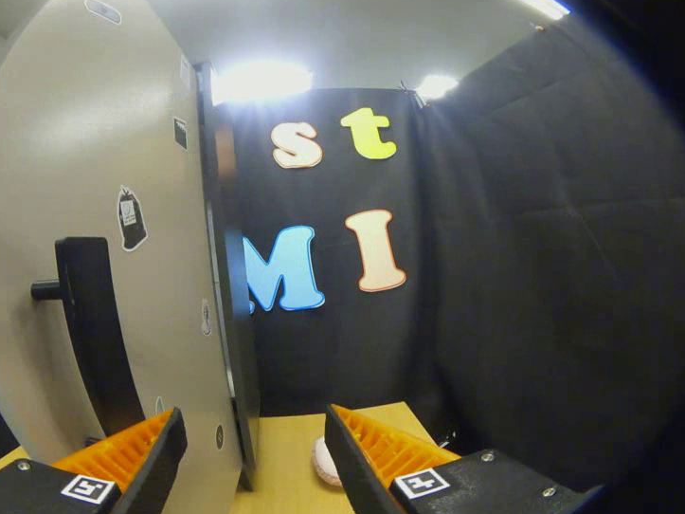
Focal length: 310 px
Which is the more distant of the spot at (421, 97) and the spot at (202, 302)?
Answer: the spot at (421, 97)
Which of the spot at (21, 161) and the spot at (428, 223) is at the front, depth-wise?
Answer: the spot at (21, 161)
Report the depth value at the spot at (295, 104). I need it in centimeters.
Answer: 109.2 centimetres
